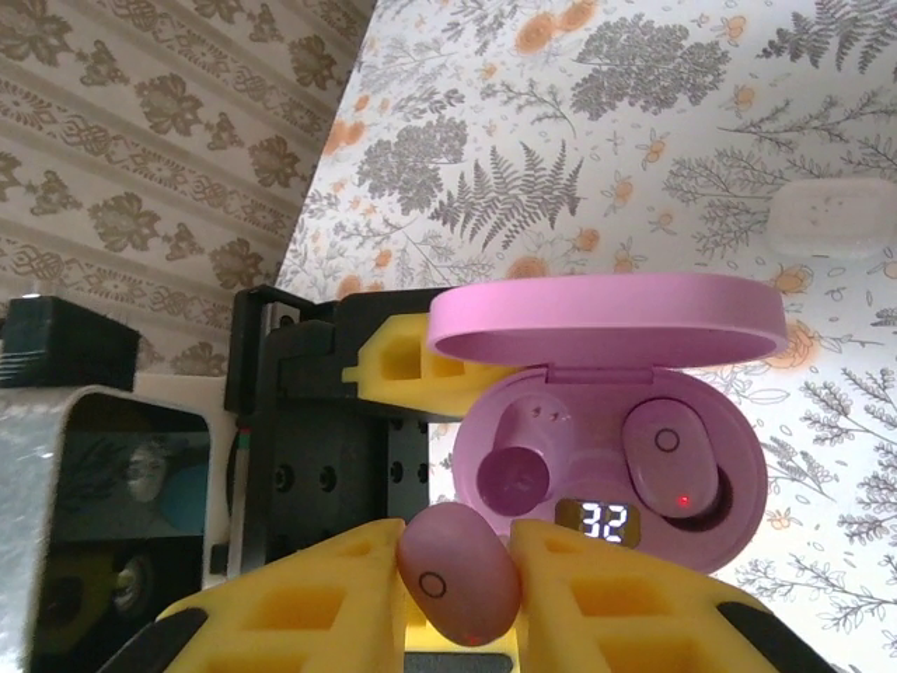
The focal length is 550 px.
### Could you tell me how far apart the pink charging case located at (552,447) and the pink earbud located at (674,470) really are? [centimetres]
roughly 2.3 centimetres

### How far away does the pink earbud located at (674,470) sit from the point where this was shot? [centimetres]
That's 9.9 centimetres.

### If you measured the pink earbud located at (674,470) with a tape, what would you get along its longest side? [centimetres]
2.2 centimetres, roughly.

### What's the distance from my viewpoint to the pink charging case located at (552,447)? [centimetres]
I'd estimate 11.1 centimetres.

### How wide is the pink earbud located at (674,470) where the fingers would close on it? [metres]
I'd put it at 0.015 metres.

